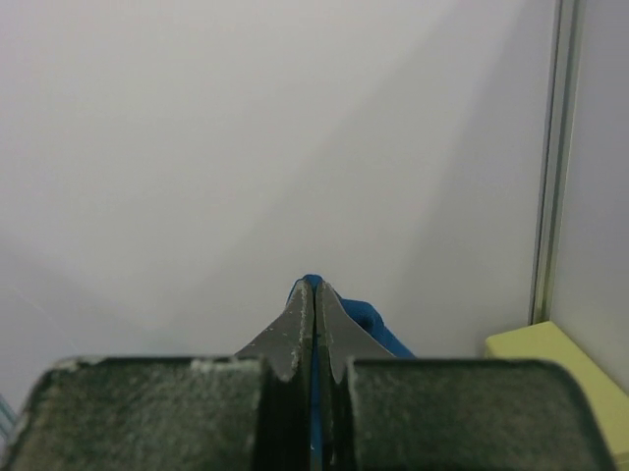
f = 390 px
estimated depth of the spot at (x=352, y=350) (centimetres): 8.2
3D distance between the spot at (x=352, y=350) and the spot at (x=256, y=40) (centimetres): 60.2
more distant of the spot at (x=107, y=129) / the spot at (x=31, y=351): spot at (x=31, y=351)
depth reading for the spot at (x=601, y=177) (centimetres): 59.1
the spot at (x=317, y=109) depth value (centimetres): 62.8
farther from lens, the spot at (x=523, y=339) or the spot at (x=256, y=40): spot at (x=523, y=339)
